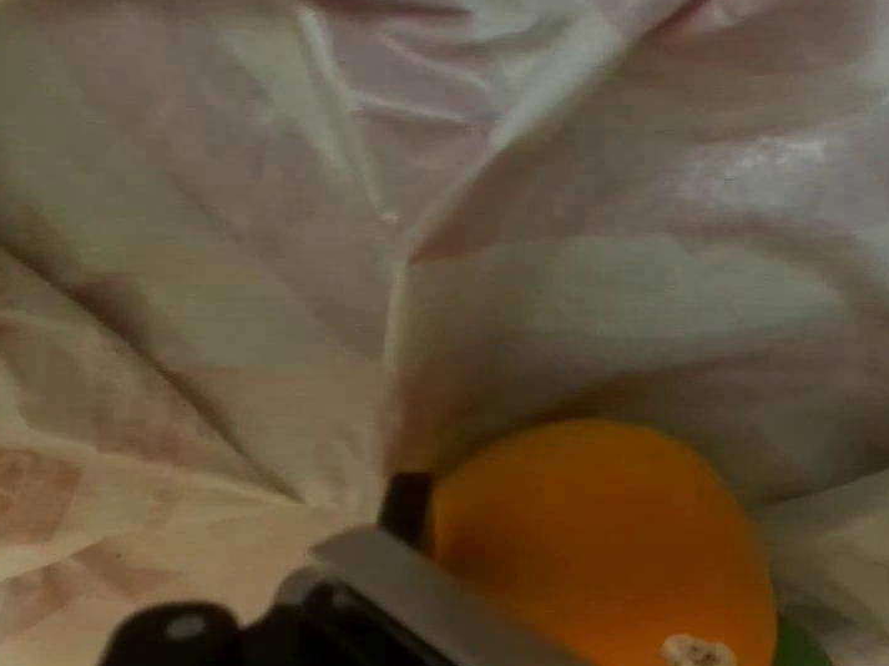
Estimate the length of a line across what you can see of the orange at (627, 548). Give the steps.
Physical size ≈ 6.3 cm
Opposite edges: (473, 455), (775, 638)
Size in pixels = √((775 - 473)² + (638 - 455)²) = 353 px
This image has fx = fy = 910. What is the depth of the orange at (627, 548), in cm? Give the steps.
Depth = focal length × physical size / size in pixels = 910 × 6.3 / 353 = 16.2 cm
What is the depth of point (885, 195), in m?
0.156
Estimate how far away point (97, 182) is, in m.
0.150
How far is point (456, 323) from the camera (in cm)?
16.9
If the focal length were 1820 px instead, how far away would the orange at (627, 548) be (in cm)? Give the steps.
Depth = focal length × physical size / size in pixels = 1820 × 6.3 / 353 = 32.5 cm
